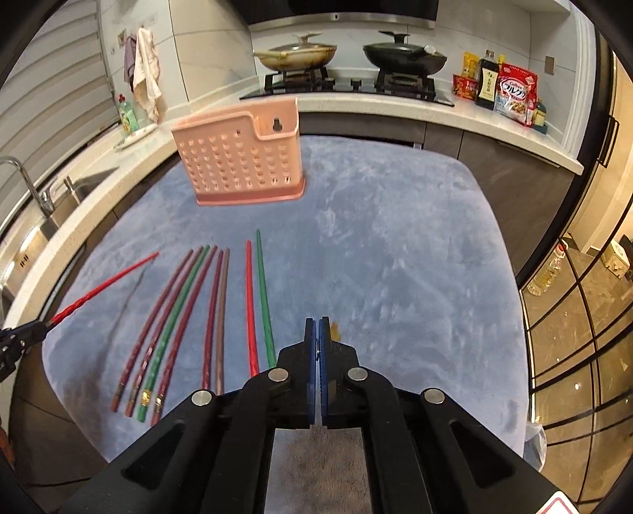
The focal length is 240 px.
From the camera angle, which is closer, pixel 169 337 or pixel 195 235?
pixel 169 337

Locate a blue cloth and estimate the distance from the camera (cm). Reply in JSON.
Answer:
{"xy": [396, 257], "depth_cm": 27.7}

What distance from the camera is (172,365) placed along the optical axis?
204mm

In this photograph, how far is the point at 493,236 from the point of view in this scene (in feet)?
0.951

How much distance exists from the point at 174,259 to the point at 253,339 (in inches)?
6.77

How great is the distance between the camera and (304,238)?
0.305 metres

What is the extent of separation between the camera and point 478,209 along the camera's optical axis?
0.327 metres

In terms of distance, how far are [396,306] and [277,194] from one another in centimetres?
23.6

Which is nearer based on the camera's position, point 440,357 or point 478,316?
point 440,357

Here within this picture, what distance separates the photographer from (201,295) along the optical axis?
25.9 cm

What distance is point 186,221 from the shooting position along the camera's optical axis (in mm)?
347

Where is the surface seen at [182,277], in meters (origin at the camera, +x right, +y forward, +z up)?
(-0.169, 0.275, -0.015)

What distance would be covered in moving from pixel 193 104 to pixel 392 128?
0.710 meters

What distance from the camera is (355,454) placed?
15.3 cm

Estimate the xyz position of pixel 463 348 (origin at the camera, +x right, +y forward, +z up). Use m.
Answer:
(0.144, 0.201, -0.081)

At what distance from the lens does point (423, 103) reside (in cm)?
57.0

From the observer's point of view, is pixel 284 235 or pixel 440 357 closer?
pixel 440 357

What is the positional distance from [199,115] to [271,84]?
0.679 meters
